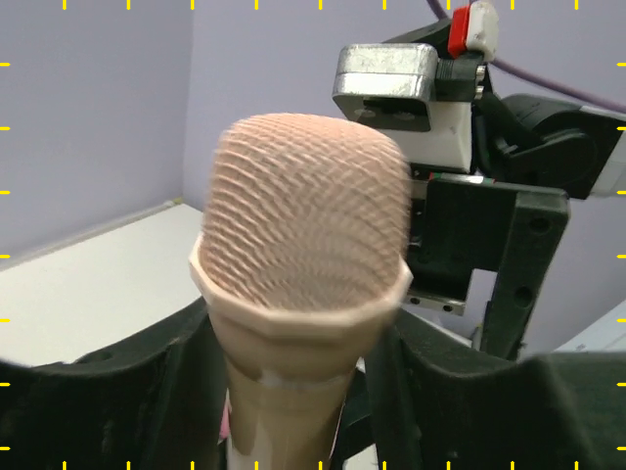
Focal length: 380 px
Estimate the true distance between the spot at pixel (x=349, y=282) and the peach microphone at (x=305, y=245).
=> 1.2 cm.
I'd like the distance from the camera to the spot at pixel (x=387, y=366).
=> 8.2 cm.
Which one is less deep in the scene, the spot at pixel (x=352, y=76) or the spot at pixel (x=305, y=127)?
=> The spot at pixel (x=305, y=127).
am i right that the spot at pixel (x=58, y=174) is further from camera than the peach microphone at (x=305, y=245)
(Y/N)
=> Y.
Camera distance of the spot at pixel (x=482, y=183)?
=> 17.6 cm.
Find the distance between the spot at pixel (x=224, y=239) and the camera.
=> 8.0 cm.
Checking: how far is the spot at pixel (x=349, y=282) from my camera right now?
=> 8.0 cm.
